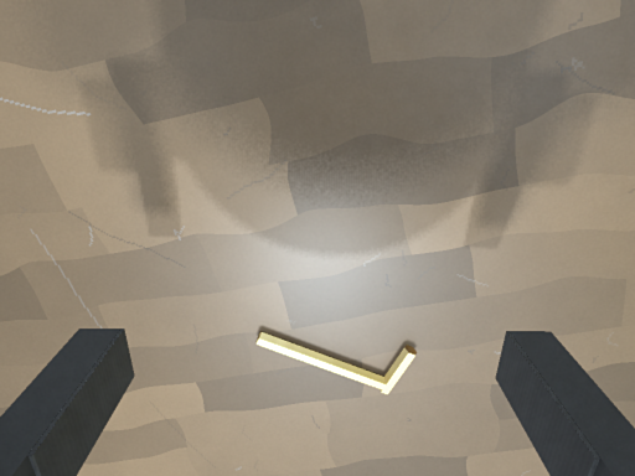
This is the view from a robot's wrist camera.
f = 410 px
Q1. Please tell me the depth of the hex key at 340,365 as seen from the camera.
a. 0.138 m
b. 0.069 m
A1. a. 0.138 m

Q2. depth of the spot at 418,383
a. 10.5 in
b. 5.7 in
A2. b. 5.7 in

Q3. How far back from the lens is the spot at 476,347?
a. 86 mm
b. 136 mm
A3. b. 136 mm

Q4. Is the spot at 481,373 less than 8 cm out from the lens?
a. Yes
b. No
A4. b. No

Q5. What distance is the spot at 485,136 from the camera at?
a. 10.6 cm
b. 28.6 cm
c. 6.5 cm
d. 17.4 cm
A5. a. 10.6 cm

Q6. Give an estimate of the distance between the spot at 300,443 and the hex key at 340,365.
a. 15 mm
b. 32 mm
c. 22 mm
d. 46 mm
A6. d. 46 mm

